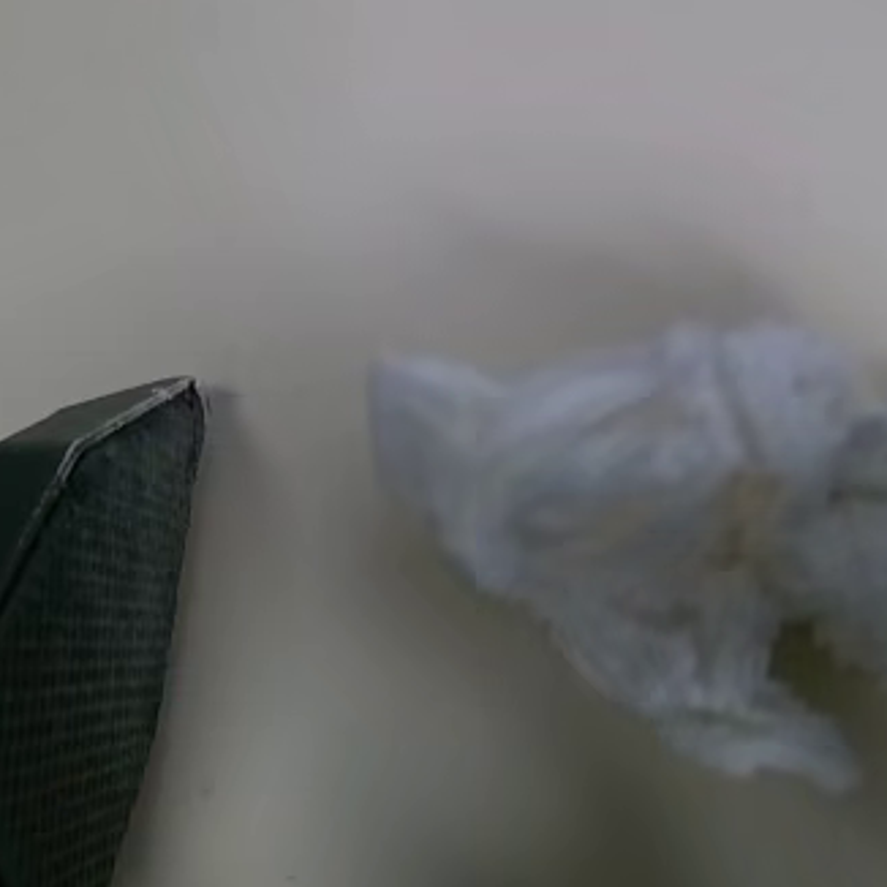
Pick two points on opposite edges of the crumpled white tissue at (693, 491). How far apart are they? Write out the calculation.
True size ≈ 3.6 cm
Opposite edges: (676, 327), (724, 770)
Apparent size = √((724 - 676)² + (770 - 327)²) = 446 px
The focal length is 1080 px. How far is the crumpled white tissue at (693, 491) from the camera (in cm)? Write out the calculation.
Distance from the camera = focal length · true size / apparent size = 1080 · 3.6 / 446 = 8.7 cm
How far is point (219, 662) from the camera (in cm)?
9.0
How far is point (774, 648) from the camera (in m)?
0.085
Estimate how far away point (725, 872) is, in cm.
8.3
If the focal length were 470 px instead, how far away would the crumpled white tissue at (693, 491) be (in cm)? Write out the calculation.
Distance from the camera = focal length · true size / apparent size = 470 · 3.6 / 446 = 3.8 cm
